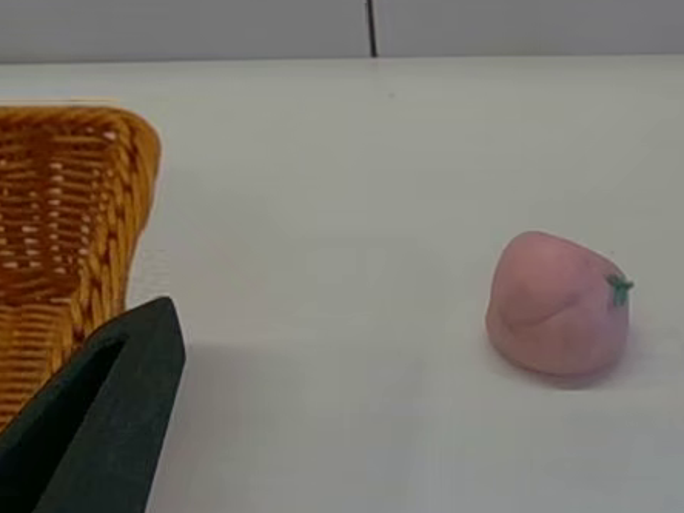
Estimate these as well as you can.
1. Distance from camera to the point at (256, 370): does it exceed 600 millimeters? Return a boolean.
False
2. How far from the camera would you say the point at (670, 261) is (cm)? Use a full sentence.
The point at (670, 261) lies at roughly 45 centimeters from the camera.
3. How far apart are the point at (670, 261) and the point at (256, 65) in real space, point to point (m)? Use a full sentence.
A straight line from the point at (670, 261) to the point at (256, 65) would be 0.34 meters long.
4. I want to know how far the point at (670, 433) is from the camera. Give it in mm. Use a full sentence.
The depth of the point at (670, 433) is 353 millimeters.
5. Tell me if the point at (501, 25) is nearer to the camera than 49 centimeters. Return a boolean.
False
